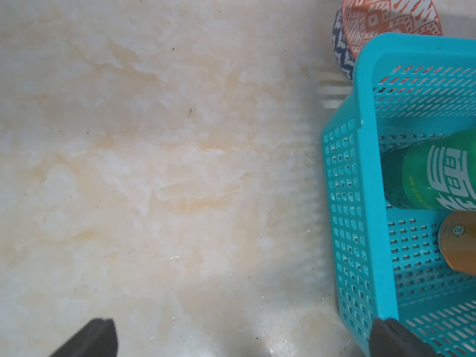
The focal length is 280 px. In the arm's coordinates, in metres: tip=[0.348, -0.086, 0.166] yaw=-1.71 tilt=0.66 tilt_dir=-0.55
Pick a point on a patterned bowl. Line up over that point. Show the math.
Patterned bowl: pixel (387, 5)
Where the gripper would land: (181, 252)
Offset right in the picture ≈ 0.190 m
Offset up in the picture ≈ 0.221 m
Picture right, in the arm's axes = (cos(yaw), sin(yaw)) = (cos(-1.71), sin(-1.71)) = (-0.139, -0.990)
Picture up, in the arm's axes = (-sin(yaw), cos(yaw)) = (0.990, -0.139)
Move = offset right * picture right + offset up * picture up = 0.190 * (-0.139, -0.990) + 0.221 * (0.990, -0.139) = (0.192, -0.219) m
New position = tip + move = (0.348, -0.086) + (0.192, -0.219) = (0.540, -0.305) m
Distance to move = sqrt(0.192^2 + (-0.219)^2) = 0.291 m
Lined up to begin with (within 0.02 m)? 0.291 >= 0.02, so no
